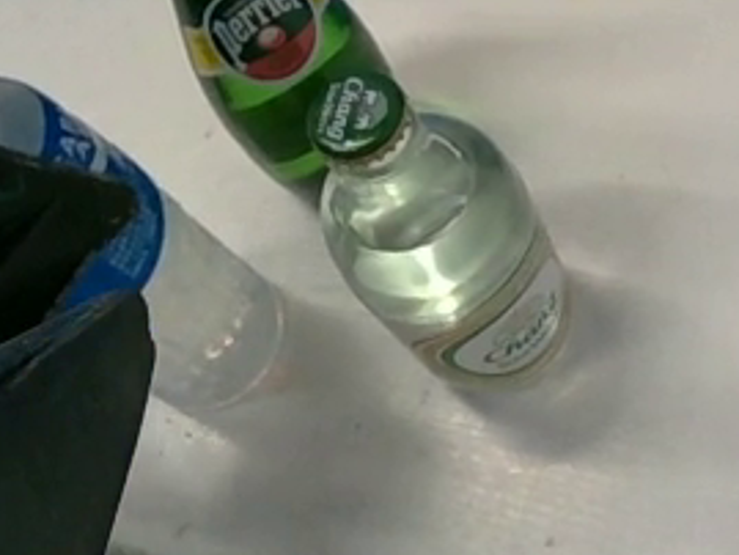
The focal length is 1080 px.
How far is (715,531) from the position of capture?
0.372 meters

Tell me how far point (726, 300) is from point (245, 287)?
0.182 meters

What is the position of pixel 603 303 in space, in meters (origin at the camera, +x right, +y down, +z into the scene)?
(0.091, 0.010, 0.416)

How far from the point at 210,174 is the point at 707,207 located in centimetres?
22.4

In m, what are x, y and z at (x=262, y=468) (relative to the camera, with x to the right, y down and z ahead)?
(-0.041, 0.074, 0.439)

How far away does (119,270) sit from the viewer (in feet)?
1.105

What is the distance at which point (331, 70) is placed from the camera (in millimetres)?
389

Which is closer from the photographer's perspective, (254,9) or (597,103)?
(254,9)

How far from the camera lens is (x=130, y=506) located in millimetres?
453

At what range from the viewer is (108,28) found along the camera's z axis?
1.837 ft

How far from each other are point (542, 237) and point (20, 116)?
16.1 centimetres

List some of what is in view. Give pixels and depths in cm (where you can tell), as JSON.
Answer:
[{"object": "short clear bottle", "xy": [443, 237]}, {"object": "green bottle", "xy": [251, 42], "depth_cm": 36.8}]

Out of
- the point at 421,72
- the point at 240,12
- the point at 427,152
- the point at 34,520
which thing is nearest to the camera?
the point at 34,520

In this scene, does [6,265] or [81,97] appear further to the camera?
[81,97]

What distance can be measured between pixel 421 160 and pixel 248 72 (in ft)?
0.349

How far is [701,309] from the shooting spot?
15.85 inches

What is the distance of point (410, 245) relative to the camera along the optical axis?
12.30 inches

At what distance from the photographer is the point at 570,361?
413mm
